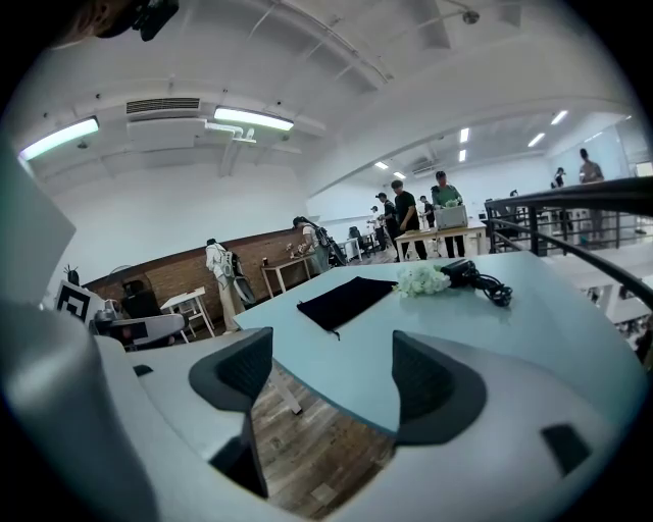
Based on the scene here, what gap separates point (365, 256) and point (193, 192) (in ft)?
16.217

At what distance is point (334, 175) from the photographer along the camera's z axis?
3.024 metres

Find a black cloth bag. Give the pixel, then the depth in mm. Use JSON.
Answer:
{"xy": [347, 301], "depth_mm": 545}

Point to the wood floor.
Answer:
(316, 460)

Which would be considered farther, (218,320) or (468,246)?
(468,246)

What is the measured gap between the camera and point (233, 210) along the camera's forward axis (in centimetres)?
272.5

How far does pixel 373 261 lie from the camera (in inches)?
166.64

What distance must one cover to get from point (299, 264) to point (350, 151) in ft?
9.132

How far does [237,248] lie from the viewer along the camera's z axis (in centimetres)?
280.8

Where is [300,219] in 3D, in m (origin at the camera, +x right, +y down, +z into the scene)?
(-0.526, -0.732, 2.902)

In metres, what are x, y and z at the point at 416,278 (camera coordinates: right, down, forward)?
(0.282, 0.067, 0.447)

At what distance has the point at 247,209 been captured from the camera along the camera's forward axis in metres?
2.918

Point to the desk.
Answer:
[530, 335]

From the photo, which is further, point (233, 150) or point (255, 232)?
point (255, 232)

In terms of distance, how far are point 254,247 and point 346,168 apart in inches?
96.88

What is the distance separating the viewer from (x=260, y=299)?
3.053 meters

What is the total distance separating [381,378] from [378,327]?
15.1 centimetres

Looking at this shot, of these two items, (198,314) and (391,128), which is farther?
(391,128)

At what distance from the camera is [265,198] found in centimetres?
318.9

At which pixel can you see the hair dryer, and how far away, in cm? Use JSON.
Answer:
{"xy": [460, 268], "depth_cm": 39.6}

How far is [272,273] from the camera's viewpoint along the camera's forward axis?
10.825ft
